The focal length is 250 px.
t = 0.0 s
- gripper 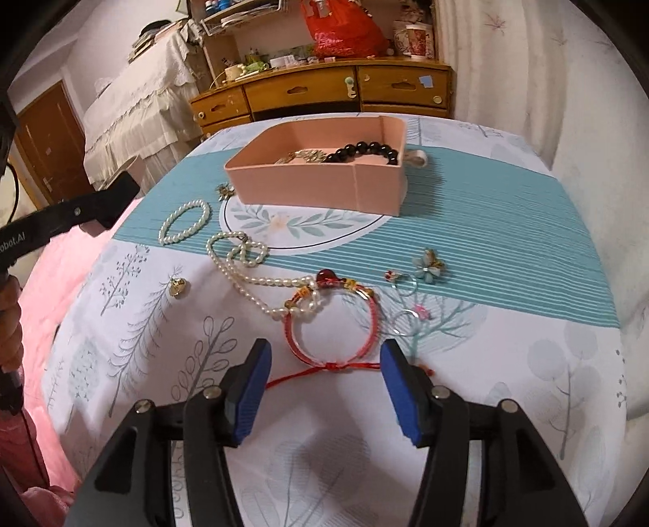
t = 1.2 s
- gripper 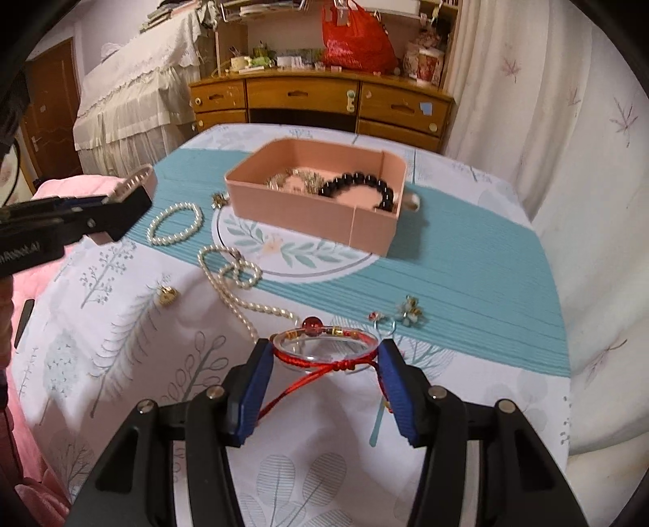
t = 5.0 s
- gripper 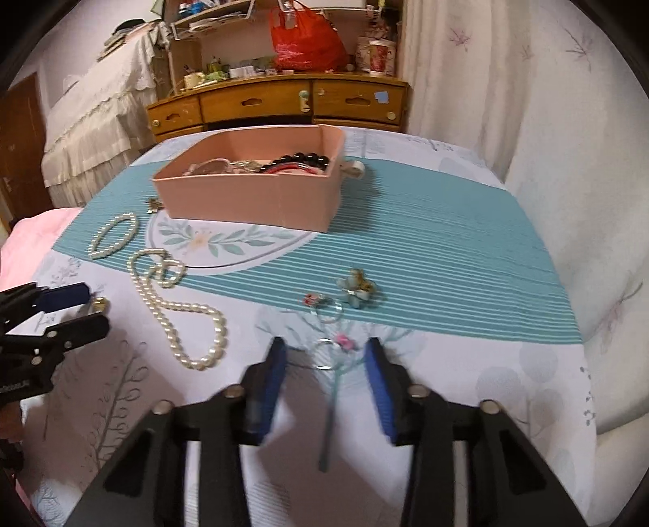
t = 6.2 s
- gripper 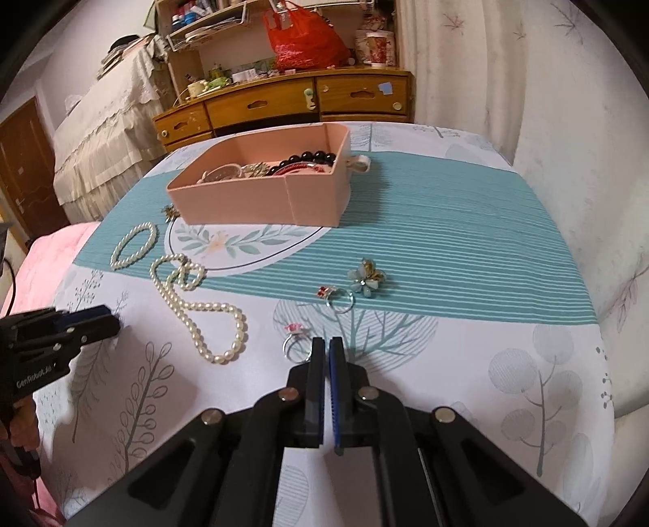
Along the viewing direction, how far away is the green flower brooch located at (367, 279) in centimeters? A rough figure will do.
15 centimeters
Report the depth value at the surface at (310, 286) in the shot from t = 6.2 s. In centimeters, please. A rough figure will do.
16 centimeters
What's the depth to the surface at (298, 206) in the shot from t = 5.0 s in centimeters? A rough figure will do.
18 centimeters
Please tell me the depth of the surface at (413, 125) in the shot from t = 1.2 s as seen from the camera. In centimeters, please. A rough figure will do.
76 centimeters
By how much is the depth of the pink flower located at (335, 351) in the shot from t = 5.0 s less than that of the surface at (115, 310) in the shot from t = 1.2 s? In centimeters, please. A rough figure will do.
5 centimeters
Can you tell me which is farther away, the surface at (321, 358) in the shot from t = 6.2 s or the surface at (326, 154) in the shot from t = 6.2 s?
the surface at (326, 154) in the shot from t = 6.2 s
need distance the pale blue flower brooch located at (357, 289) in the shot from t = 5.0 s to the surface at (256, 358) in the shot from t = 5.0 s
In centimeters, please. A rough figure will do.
7 centimeters
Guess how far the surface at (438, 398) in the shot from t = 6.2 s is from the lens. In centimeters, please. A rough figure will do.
11 centimeters
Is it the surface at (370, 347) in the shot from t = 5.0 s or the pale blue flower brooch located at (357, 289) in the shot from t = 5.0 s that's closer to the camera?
the surface at (370, 347) in the shot from t = 5.0 s
